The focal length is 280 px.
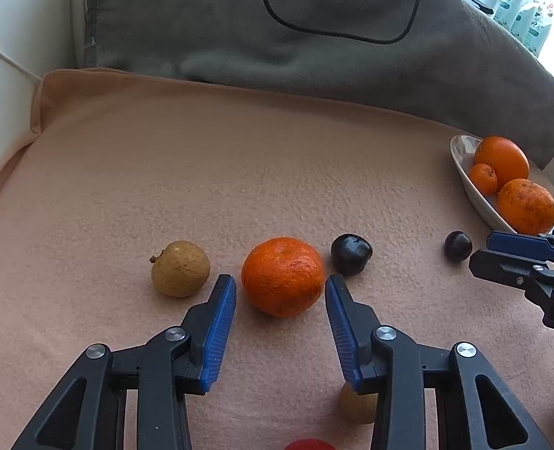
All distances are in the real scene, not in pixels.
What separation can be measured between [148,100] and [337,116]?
0.638ft

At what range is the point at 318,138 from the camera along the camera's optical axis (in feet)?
0.784

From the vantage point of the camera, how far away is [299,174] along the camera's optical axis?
205mm

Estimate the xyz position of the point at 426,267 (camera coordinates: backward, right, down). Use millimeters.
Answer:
(-173, 105, 31)

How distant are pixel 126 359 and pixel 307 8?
28.0 cm

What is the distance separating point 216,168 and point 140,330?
0.122 metres

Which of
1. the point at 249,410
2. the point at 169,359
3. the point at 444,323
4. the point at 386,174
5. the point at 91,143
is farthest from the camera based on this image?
the point at 386,174

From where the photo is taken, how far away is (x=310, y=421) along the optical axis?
0.102 metres

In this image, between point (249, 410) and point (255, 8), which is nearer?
point (249, 410)

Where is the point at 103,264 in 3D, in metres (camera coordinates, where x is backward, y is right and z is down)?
(-0.131, -0.097, 0.023)

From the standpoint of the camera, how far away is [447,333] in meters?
0.141

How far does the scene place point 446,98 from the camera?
0.881 feet

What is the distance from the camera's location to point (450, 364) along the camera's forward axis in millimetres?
63

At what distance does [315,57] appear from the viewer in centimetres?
23.3

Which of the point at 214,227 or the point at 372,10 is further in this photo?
the point at 372,10

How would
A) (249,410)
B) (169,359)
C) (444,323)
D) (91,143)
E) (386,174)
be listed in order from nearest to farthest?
(169,359) → (249,410) → (444,323) → (91,143) → (386,174)

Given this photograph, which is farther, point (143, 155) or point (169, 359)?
point (143, 155)

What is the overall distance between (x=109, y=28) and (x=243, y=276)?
0.279m

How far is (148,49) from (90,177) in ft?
0.516

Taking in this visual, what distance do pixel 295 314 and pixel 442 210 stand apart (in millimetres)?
169

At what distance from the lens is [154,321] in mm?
120

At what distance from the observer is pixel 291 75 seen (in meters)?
0.243

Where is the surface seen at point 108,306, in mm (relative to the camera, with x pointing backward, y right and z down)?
(-118, -86, 43)
